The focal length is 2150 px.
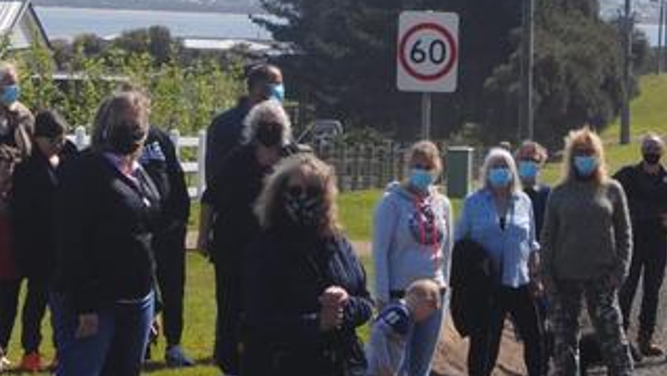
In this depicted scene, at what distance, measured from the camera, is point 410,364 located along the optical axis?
41.2 ft

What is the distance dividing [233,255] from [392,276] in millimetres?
1098

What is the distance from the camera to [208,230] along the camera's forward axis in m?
13.6

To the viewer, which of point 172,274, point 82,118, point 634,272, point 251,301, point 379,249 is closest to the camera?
point 251,301

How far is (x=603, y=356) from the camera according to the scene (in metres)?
14.8

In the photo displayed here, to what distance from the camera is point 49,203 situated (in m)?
13.4

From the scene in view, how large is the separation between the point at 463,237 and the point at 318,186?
18.7 feet

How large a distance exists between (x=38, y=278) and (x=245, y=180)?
1.85 metres

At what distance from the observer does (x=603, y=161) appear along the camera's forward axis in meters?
14.7

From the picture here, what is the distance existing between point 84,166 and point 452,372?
8029 mm

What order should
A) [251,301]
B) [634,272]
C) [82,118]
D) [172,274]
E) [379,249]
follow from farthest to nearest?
[82,118] → [634,272] → [172,274] → [379,249] → [251,301]

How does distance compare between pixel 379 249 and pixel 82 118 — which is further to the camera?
pixel 82 118

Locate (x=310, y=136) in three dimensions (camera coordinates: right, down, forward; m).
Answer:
(-0.51, -1.14, 47.81)

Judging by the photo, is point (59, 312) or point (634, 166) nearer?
point (59, 312)

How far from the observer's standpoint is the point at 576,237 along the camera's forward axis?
1450cm

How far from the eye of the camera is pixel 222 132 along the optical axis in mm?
13613

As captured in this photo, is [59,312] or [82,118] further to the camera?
[82,118]

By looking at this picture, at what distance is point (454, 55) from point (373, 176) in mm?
42674

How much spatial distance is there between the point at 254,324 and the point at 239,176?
10.7ft

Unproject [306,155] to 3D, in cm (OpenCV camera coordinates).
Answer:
(-12, -15, 988)

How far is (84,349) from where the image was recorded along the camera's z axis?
994 cm

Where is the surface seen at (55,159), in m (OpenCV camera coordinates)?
(-1.72, -0.17, 13.35)

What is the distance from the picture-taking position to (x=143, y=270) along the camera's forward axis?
10115mm
